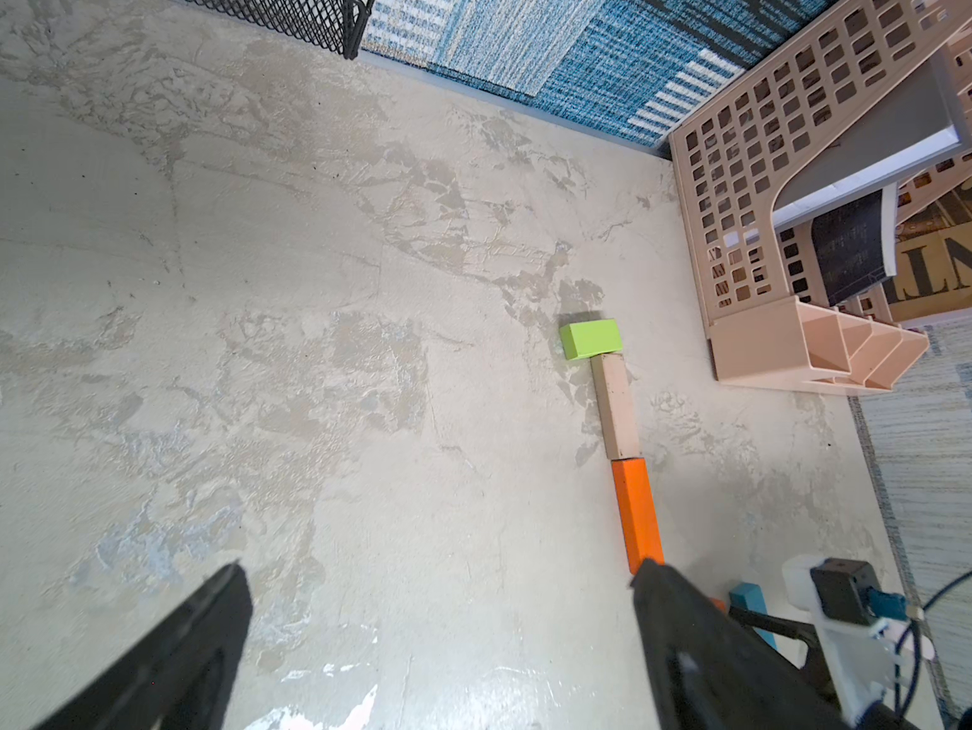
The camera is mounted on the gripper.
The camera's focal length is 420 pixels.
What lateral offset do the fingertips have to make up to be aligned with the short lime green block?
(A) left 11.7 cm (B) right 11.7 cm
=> B
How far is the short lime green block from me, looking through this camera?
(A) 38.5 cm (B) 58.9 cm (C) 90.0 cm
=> A
